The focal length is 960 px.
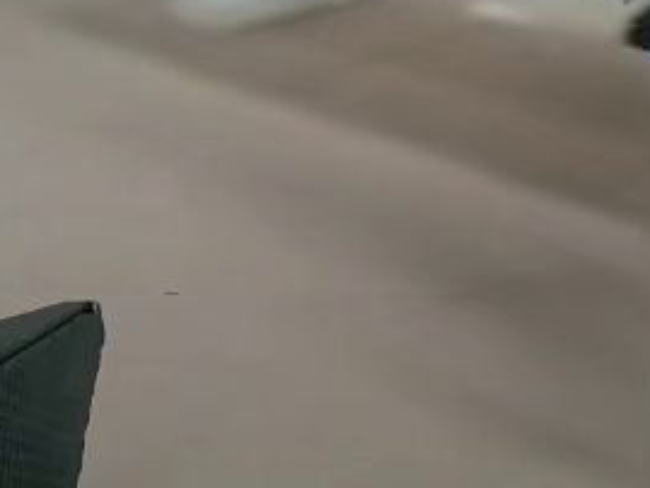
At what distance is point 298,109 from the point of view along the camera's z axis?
0.37 m

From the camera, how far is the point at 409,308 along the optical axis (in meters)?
0.24

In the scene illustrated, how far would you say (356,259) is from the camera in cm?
26.4

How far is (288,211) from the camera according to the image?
287 mm

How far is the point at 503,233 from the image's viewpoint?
29.5 cm

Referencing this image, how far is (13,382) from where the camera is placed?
78 mm

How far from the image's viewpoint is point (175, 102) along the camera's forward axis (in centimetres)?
36.2

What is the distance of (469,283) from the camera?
10.21 inches
